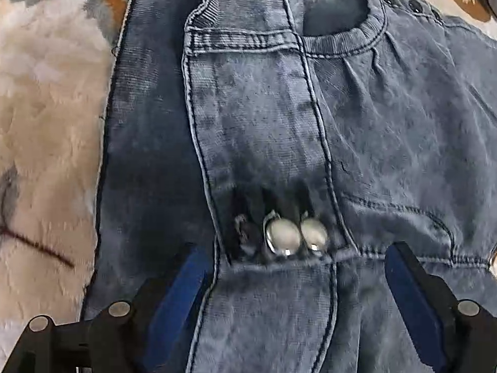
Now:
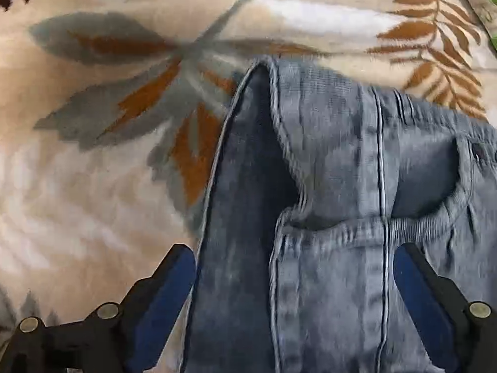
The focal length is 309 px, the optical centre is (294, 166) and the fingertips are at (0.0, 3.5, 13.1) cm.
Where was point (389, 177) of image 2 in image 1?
[294, 1]
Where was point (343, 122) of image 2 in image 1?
out of view
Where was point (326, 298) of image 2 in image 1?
[248, 102]
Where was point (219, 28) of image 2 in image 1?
out of view
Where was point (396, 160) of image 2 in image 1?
out of view
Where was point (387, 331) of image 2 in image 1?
[329, 146]
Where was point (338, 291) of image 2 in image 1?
[260, 95]
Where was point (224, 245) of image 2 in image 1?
[139, 59]
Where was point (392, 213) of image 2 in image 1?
[304, 31]
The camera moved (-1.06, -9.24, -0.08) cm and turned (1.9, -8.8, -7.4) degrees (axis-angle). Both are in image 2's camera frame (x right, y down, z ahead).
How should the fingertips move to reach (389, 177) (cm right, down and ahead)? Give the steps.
In image 1: (294, 1)
Lens distortion: too large to triangulate
Estimated depth ~ 16.5 cm
Right of the camera ~ 5.3 cm
Down from the camera ~ 0.6 cm
From the fingertips = (right, down, depth) - fingertips = (5.3, 0.6, 16.5) - (0.0, 3.5, 13.1) = (5.3, -2.9, 3.4) cm
If I closed now, would that point be between the fingertips? no
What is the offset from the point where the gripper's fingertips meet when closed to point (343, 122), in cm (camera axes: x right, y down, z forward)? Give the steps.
In image 1: out of view, so can't triangulate
Estimated depth ~ 15.5 cm
Right of the camera = (x - centre x) * depth / focal length = (343 - 294) * 15.5 / 309 = 2.5 cm
Down from the camera = (y - centre y) * depth / focal length = (122 - 166) * 15.5 / 309 = -2.2 cm
From the fingertips = (right, down, depth) - fingertips = (2.5, -2.2, 15.5) - (0.0, 3.5, 13.1) = (2.5, -5.7, 2.4) cm
If I closed now, would that point be between the fingertips? no
